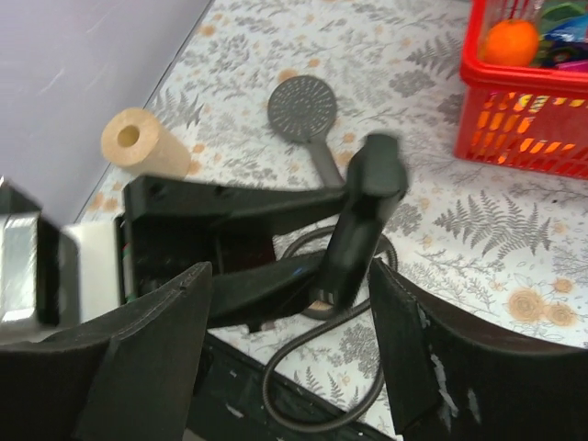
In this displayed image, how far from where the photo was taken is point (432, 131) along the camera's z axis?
0.580 meters

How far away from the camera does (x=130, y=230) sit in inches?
6.66

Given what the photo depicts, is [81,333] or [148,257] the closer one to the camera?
[81,333]

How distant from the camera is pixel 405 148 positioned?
0.582 meters

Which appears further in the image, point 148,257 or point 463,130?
point 463,130

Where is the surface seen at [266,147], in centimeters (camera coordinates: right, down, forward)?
(-4.8, -13.6, 63.6)

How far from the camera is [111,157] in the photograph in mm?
568

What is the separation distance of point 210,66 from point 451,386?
2.488 feet

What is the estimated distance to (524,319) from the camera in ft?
1.573

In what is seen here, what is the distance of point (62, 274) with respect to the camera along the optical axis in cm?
14.4

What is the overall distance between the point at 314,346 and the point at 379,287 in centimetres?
42.5

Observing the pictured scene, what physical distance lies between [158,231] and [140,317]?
97mm

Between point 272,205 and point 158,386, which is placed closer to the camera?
point 158,386

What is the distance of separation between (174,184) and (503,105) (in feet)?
1.220

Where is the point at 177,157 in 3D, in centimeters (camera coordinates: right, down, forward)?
(-20.1, -11.5, 62.0)

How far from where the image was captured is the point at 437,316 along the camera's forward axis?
0.088 m

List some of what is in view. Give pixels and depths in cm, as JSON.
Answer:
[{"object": "cardboard roll", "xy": [141, 142], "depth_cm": 56.2}]

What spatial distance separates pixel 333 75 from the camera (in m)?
0.649
